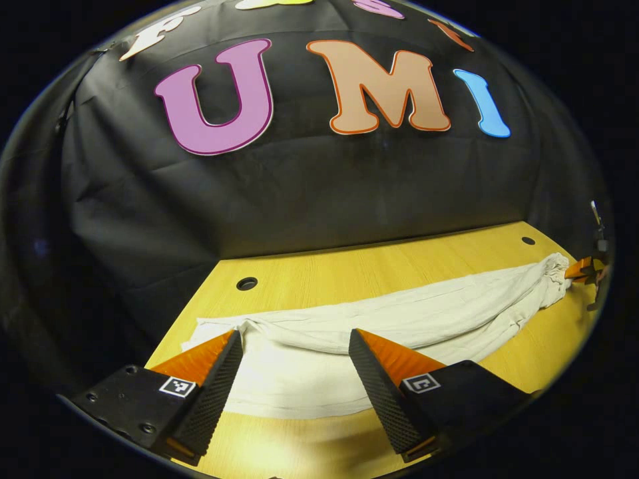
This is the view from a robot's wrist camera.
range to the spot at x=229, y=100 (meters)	0.326
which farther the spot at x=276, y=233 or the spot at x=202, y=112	spot at x=276, y=233
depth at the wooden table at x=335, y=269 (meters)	0.496
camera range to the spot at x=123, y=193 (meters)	0.376
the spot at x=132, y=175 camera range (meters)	0.365
